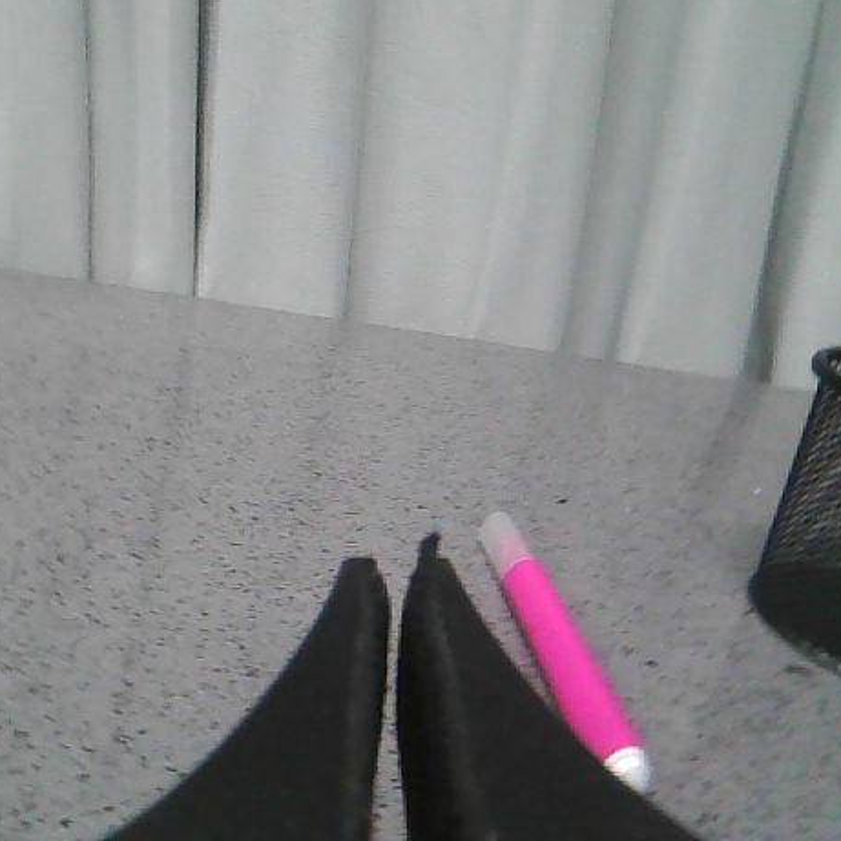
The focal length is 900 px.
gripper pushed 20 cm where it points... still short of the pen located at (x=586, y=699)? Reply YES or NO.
NO.

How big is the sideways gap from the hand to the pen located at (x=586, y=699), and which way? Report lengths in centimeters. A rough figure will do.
Right: 6 cm.

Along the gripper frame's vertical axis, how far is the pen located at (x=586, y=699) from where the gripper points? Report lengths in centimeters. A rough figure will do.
Down: 11 cm.

